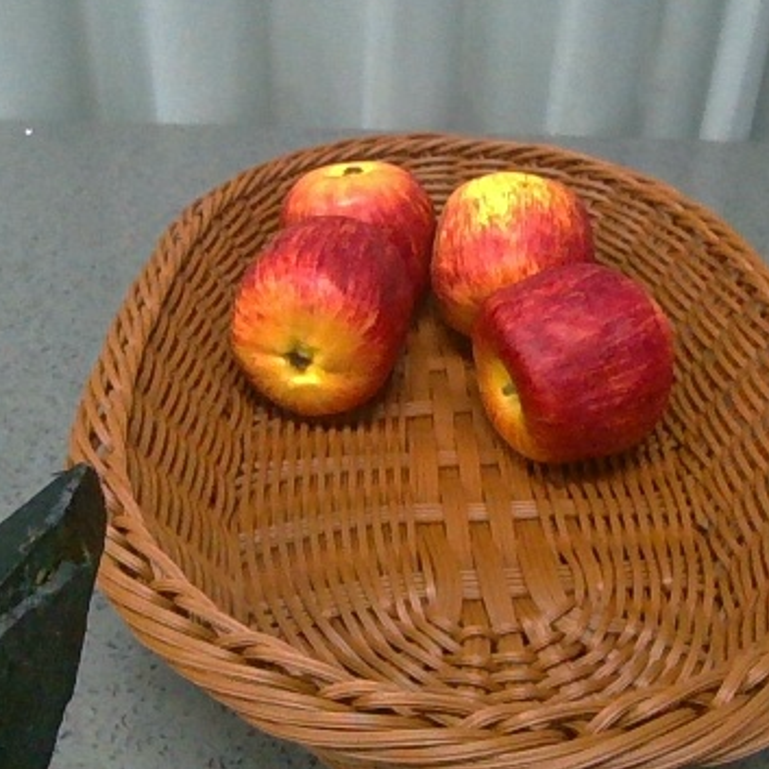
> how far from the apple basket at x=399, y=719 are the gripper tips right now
0.090 metres
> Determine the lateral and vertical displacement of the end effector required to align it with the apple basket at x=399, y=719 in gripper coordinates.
left 0.004 metres, down 0.086 metres
